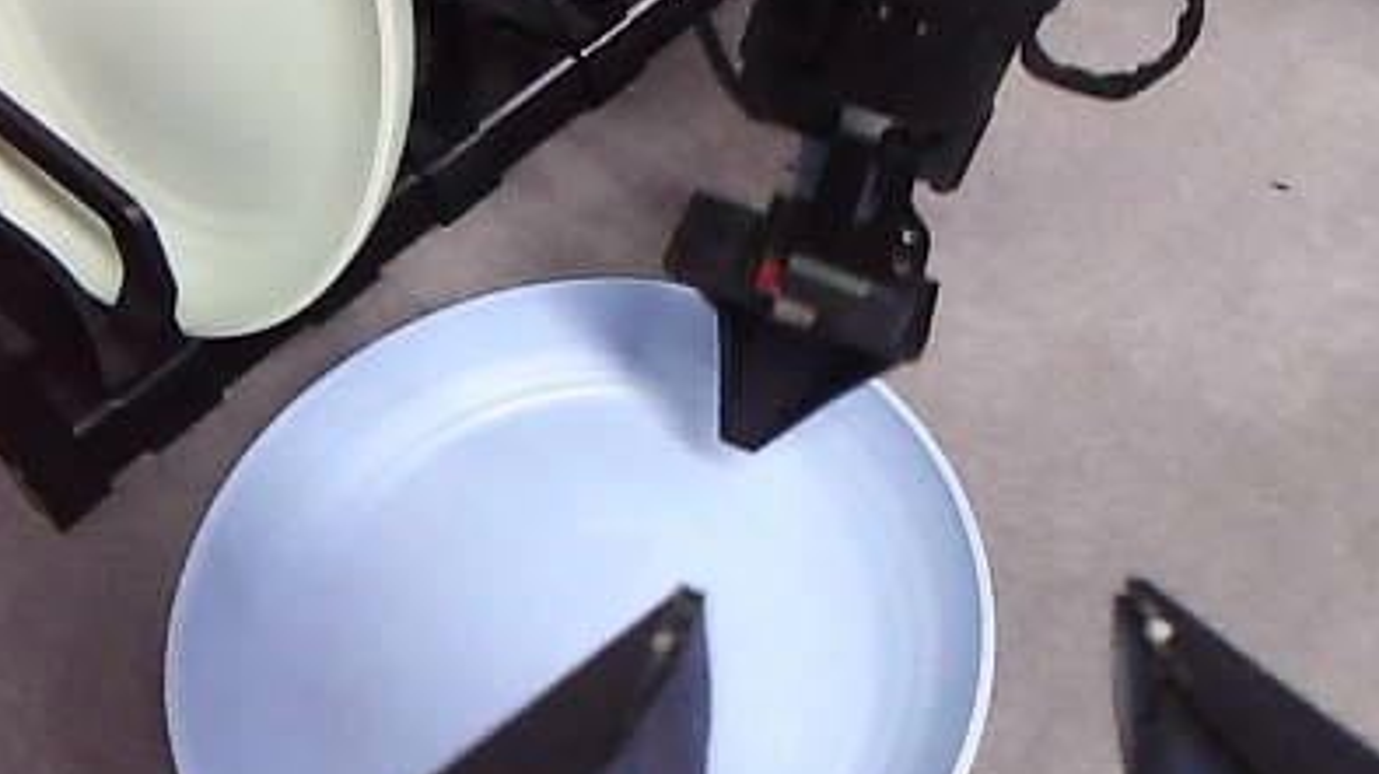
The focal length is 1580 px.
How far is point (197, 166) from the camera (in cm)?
43.5
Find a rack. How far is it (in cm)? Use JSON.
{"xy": [71, 383], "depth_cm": 42.0}
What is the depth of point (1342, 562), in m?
0.46
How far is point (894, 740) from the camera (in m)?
0.40
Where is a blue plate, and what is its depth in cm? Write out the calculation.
Pixel: (502, 481)
Endpoints: (216, 507), (971, 753)
Size in pixels = √((971 - 216)² + (753 - 507)²) = 794 px
Real size ≈ 19.9 cm
Depth = focal length × real size / size in pixels = 1580 × 19.9 / 794 = 39.6 cm
